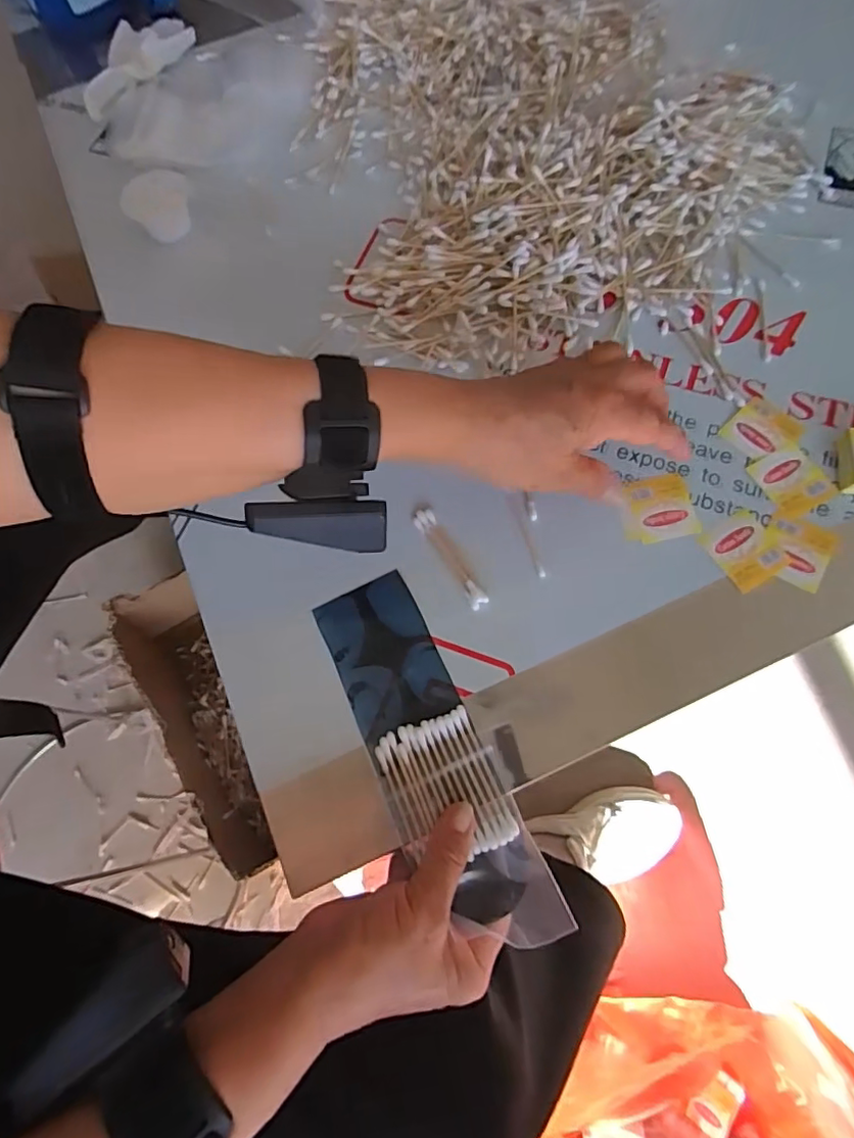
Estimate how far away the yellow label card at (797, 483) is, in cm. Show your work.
Edge pixels: (770, 454), (812, 511)
Physical span ≈ 4.6 cm
Span in the image = sqrt((812 - 770)^2 + (511 - 454)^2) = 71 px
Focal length ≈ 580 px
Depth = focal length * physical span / span in the image = 580 * 4.6 / 71 = 37.6 cm
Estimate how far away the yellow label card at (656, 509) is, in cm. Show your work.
Edge pixels: (624, 517), (692, 503)
Physical span ≈ 4.4 cm
Span in the image = sqrt((692 - 624)^2 + (517 - 503)^2) = 69 px
Depth = focal length * physical span / span in the image = 580 * 4.4 / 69 = 37.0 cm
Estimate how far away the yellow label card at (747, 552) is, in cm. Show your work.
Edge pixels: (727, 520), (769, 581)
Physical span ≈ 4.6 cm
Span in the image = sqrt((769 - 727)^2 + (581 - 520)^2) = 74 px
Depth = focal length * physical span / span in the image = 580 * 4.6 / 74 = 36.1 cm
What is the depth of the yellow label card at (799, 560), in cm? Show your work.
Edge pixels: (806, 519), (806, 591)
Physical span ≈ 4.4 cm
Span in the image = 591 - 519 = 72 px
Depth = focal length * physical span / span in the image = 580 * 4.4 / 72 = 35.4 cm
